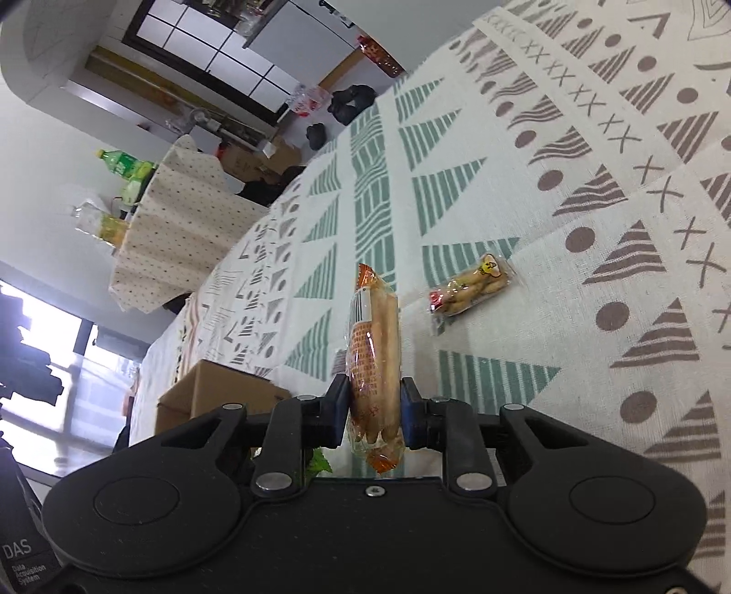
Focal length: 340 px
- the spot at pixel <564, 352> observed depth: 14.4 cm
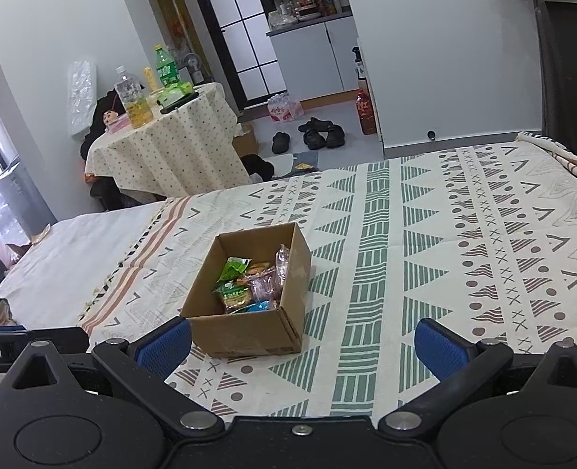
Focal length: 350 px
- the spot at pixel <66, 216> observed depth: 170.2 cm
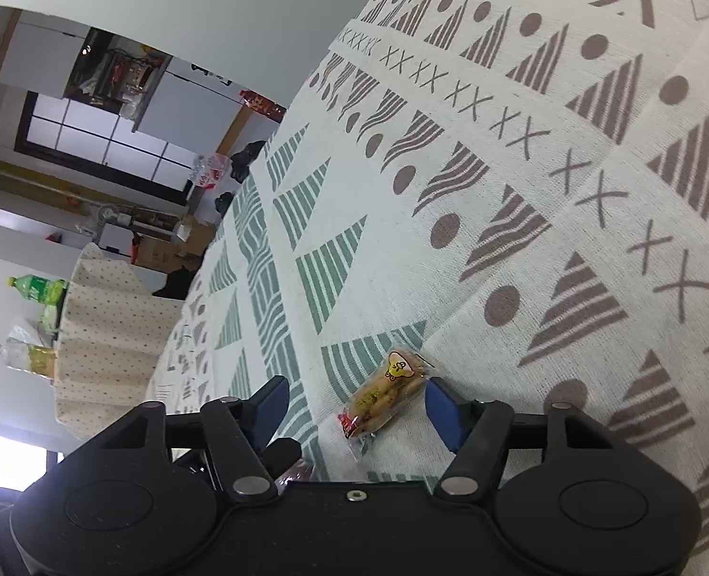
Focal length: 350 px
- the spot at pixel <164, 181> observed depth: 275.4 cm
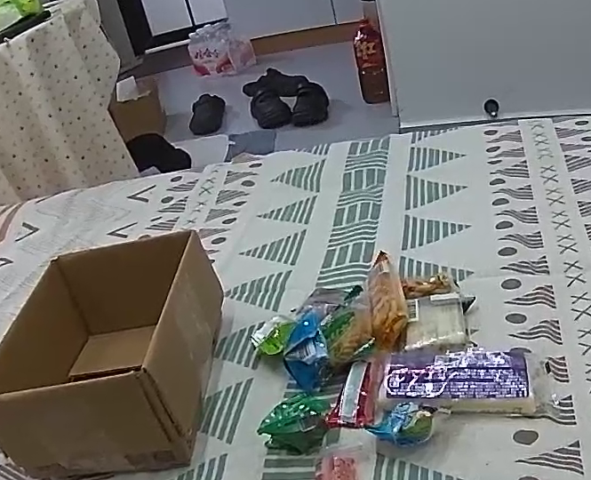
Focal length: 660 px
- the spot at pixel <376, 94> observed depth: 213.8 cm
